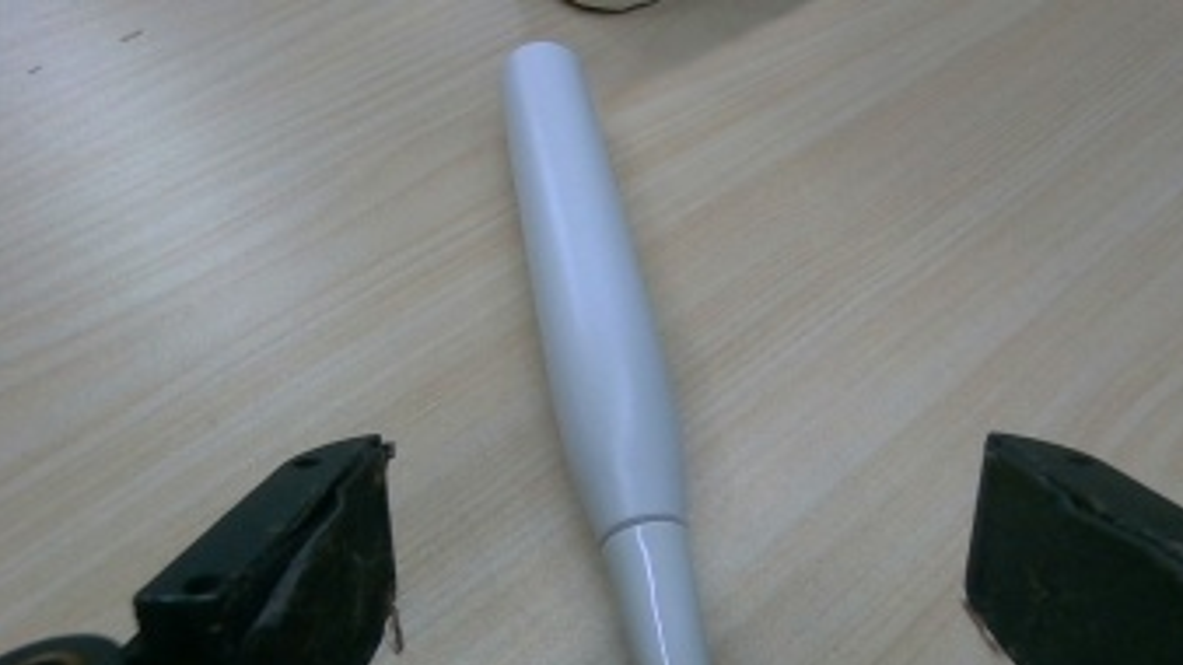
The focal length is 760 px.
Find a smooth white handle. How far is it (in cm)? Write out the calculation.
Pixel: (603, 358)
Opposite edges: (538, 299), (640, 273)
Apparent span = √((640 − 538)² + (299 − 273)²) = 105 px
Actual span ≈ 2.4 cm
Distance from the camera = focal length × actual span ÷ apparent span = 760 × 2.4 ÷ 105 = 17.4 cm
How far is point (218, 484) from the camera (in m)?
0.165
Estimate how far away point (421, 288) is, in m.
0.196
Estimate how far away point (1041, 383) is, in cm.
17.2
